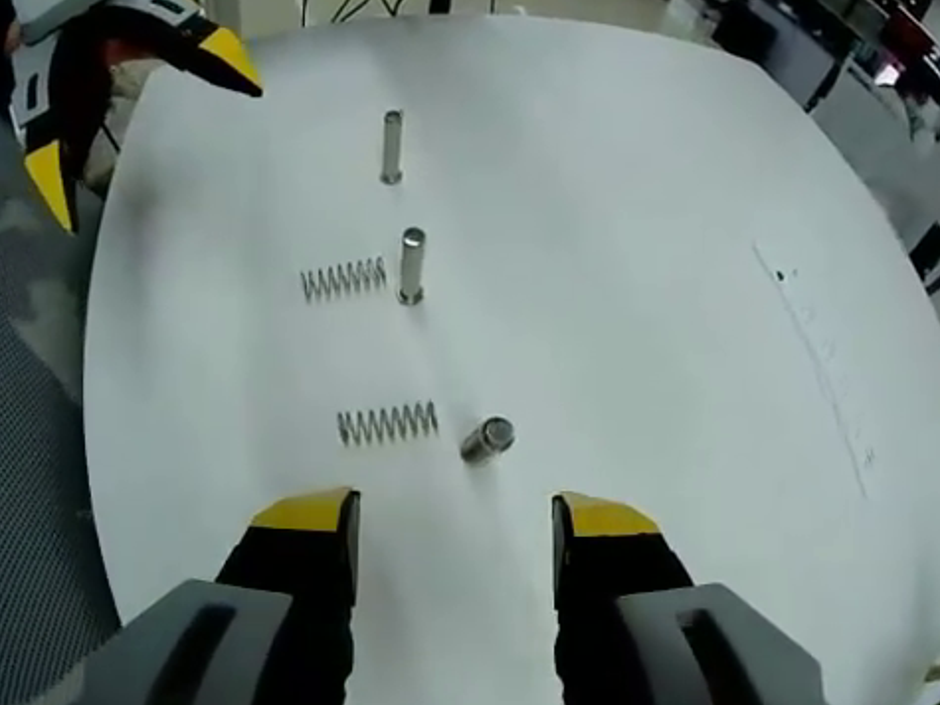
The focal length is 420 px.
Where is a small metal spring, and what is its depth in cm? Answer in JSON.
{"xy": [416, 420], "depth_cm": 22.3}
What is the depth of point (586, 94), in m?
0.40
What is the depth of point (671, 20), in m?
2.92
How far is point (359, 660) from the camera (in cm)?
15.7
